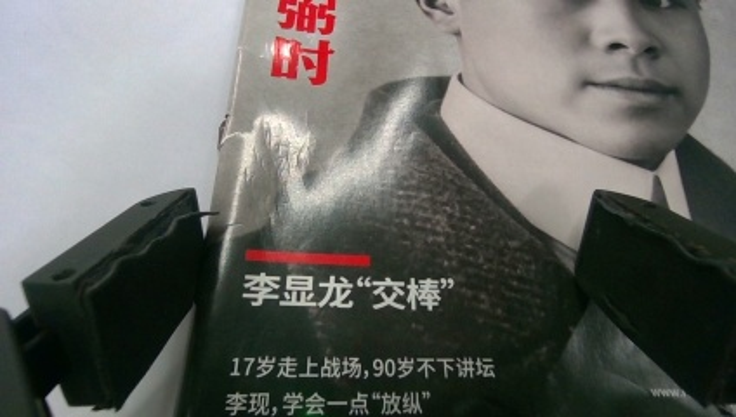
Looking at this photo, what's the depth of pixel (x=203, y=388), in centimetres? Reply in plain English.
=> Pixel (x=203, y=388) sits 7.6 centimetres from the camera.
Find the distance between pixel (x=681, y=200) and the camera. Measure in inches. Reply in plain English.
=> The distance from the camera to pixel (x=681, y=200) is 4.0 inches.
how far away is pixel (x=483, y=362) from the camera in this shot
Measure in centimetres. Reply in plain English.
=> The range from the camera to pixel (x=483, y=362) is 8.3 centimetres.
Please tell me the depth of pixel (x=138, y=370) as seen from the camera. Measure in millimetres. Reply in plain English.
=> The distance from the camera to pixel (x=138, y=370) is 65 millimetres.
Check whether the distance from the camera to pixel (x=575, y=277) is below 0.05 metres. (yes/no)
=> no
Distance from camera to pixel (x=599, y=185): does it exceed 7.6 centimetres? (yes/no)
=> yes
